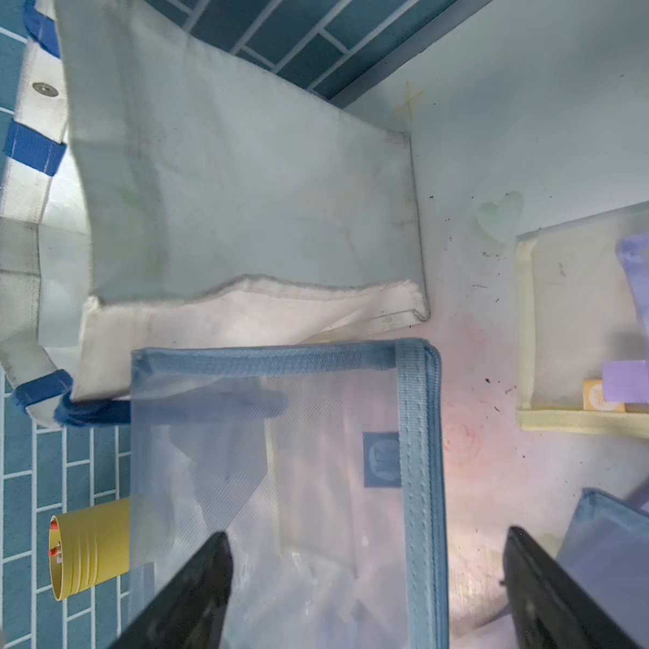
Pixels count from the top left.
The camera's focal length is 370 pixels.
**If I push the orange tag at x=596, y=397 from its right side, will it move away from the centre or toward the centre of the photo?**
toward the centre

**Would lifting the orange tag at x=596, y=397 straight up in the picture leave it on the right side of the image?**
yes

